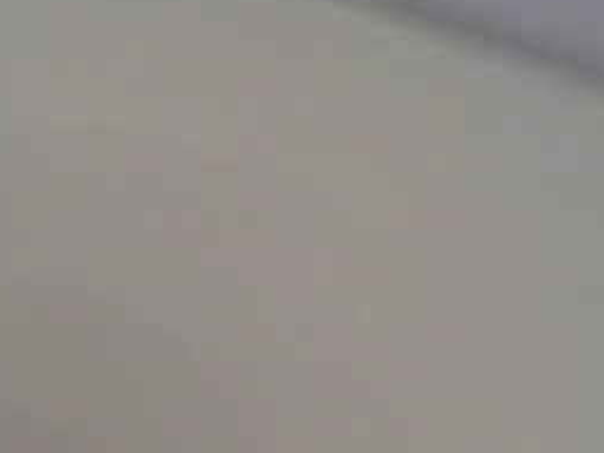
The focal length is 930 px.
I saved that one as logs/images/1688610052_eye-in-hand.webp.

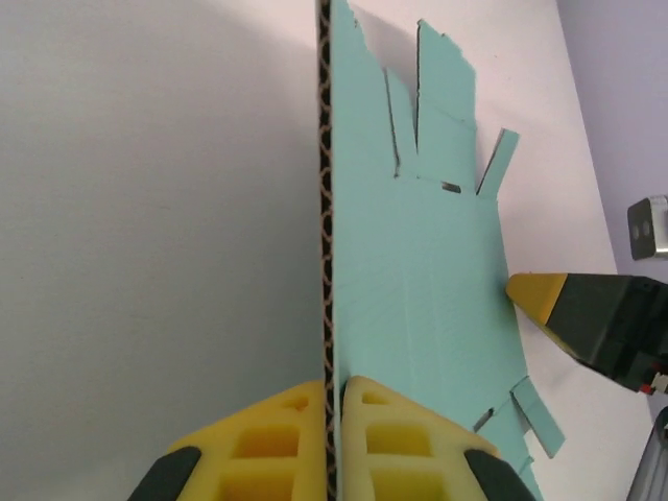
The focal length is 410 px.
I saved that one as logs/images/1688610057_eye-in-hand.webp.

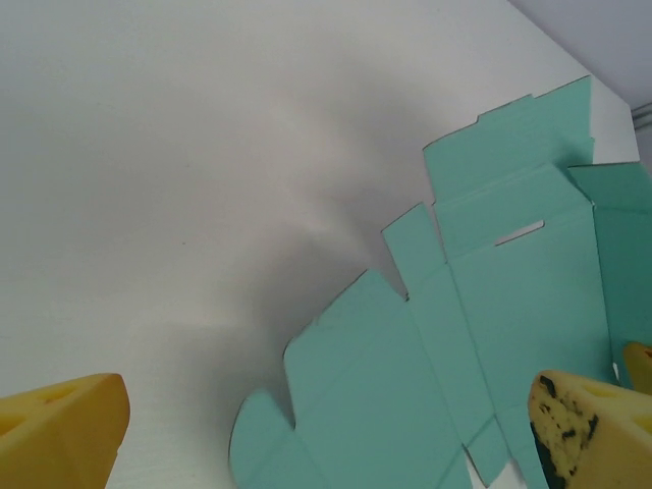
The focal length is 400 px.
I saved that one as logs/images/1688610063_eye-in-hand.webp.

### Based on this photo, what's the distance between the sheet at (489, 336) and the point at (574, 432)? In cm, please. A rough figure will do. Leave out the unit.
21

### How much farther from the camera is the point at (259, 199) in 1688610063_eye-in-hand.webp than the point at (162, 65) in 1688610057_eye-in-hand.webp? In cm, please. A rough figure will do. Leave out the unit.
11

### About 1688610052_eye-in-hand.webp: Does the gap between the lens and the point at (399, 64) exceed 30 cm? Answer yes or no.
Yes

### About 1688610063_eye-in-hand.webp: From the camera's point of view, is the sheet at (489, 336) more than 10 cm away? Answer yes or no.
Yes

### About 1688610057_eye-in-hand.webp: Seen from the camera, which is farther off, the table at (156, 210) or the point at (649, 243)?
point at (649, 243)

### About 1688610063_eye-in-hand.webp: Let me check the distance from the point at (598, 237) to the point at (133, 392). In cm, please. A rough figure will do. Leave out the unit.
28

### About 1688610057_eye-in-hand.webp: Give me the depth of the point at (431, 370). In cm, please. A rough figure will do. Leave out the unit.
21

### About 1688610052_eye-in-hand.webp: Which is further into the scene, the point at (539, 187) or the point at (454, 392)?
point at (539, 187)

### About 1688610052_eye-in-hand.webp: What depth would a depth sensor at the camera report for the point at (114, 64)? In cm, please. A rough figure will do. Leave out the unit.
38

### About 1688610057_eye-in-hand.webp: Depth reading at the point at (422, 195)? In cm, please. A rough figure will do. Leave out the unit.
23

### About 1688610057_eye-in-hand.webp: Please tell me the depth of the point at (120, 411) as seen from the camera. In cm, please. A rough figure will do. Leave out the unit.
12

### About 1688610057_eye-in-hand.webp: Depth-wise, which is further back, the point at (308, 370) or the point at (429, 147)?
point at (429, 147)

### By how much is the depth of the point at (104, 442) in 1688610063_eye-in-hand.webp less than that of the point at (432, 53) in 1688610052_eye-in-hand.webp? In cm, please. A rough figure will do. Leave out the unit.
42

